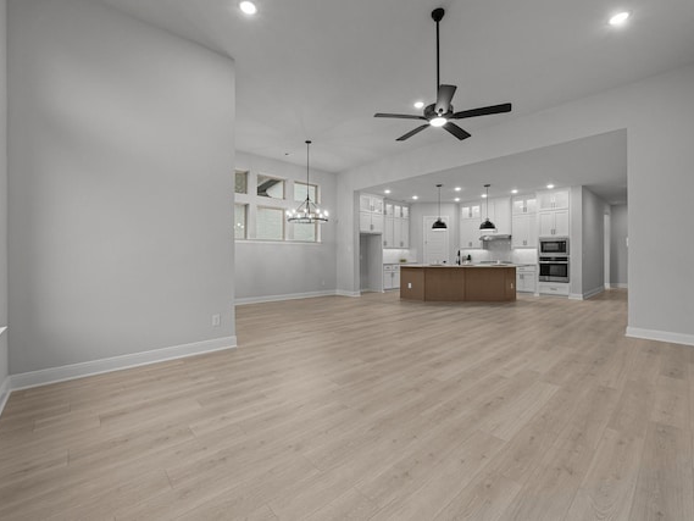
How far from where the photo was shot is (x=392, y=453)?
5.99 feet

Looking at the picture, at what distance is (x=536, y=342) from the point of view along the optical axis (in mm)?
4217

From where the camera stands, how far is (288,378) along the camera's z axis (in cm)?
297

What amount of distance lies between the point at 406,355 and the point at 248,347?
6.53 ft

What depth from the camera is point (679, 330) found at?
423 centimetres

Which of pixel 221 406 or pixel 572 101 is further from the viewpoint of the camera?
pixel 572 101

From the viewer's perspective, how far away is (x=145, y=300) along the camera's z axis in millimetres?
3363

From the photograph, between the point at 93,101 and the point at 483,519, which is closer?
the point at 483,519

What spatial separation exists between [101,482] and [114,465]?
0.14 metres

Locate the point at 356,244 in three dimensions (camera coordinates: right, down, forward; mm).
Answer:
(281, -465, 9253)

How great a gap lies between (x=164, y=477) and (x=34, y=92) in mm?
3467

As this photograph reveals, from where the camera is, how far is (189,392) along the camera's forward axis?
2.68 metres

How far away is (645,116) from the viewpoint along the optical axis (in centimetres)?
451

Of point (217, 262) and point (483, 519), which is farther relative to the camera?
point (217, 262)

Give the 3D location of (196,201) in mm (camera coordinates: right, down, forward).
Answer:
(-1778, -693, 3720)

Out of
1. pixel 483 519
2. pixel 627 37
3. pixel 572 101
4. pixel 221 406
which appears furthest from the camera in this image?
pixel 572 101

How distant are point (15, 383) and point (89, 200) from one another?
68.1 inches

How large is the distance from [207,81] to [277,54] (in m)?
0.95

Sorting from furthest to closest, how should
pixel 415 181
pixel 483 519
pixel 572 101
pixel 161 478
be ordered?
1. pixel 415 181
2. pixel 572 101
3. pixel 161 478
4. pixel 483 519

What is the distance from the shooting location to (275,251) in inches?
330

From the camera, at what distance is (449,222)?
1151 centimetres

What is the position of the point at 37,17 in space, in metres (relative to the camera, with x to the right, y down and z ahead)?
(-2.84, -2.22, 2.86)

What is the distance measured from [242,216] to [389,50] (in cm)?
531
